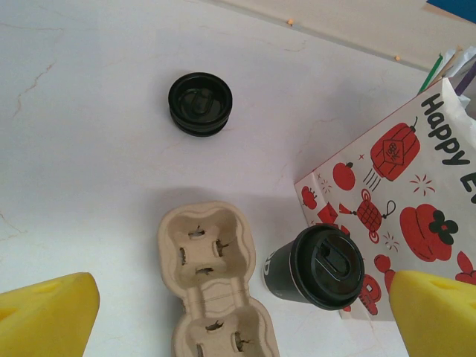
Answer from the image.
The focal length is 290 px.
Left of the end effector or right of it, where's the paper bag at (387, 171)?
right
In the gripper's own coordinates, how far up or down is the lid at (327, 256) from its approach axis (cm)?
13.0 down
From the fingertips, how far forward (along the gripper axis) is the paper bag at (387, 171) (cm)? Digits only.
20.8
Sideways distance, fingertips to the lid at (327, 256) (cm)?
8.9 to the right
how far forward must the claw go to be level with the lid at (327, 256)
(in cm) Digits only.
16.6
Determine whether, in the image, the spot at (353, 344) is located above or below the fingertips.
below
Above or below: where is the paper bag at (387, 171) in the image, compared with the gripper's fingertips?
above
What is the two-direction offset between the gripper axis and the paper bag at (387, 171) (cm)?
15.2 to the right, 5.3 down
